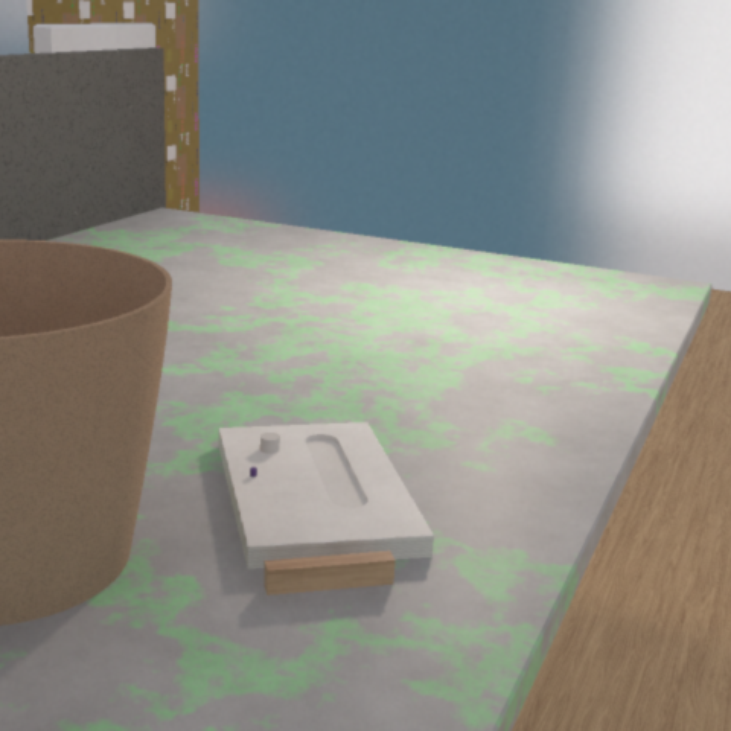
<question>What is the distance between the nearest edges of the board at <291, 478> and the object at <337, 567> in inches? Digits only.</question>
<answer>0.7</answer>
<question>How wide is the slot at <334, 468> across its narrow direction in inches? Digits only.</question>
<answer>1.1</answer>
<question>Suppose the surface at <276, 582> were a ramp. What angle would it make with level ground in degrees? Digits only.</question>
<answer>90</answer>
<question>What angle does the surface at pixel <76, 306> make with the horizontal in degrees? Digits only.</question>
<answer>82</answer>
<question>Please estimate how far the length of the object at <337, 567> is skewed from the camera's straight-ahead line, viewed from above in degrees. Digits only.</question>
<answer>74</answer>
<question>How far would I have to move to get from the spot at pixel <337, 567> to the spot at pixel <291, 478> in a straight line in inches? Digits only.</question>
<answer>5.0</answer>
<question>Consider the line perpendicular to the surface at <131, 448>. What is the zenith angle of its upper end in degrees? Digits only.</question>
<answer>80</answer>
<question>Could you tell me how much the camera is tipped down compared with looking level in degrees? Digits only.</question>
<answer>20</answer>
